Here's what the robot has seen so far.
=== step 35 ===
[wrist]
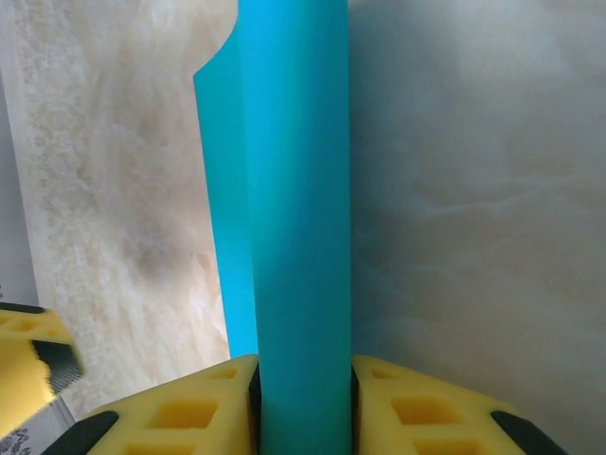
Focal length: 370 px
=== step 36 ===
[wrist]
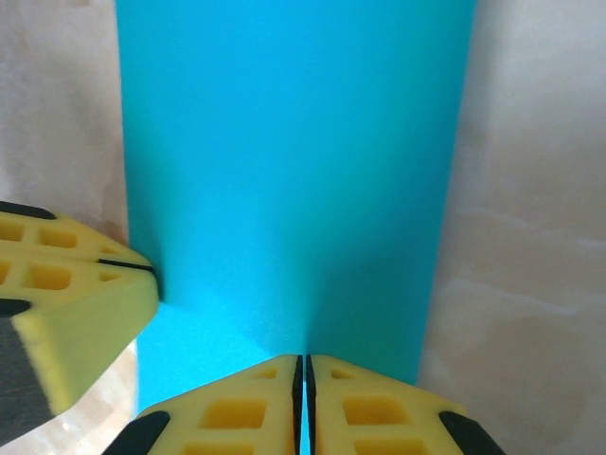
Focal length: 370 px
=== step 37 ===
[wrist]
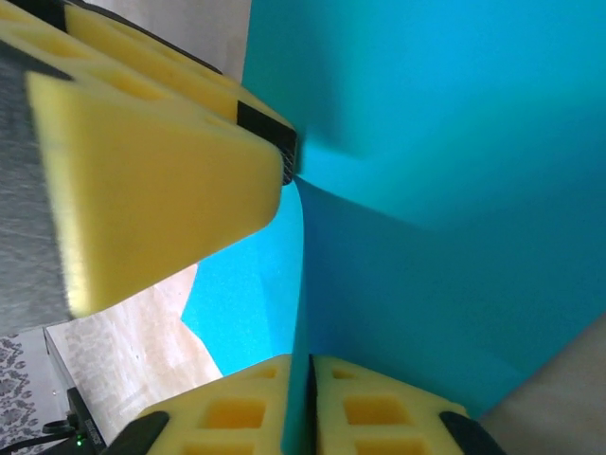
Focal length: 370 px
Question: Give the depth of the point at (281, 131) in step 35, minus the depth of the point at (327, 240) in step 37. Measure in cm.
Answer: -3 centimetres

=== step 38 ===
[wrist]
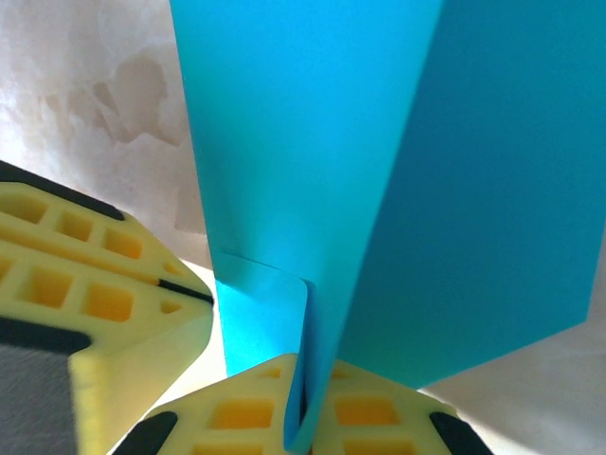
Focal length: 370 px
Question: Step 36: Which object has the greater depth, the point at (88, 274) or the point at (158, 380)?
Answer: the point at (158, 380)

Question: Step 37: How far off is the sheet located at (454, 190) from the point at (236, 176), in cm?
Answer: about 4 centimetres

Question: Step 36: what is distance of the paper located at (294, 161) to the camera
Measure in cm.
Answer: about 8 centimetres

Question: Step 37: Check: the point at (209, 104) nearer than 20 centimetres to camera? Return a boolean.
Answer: true

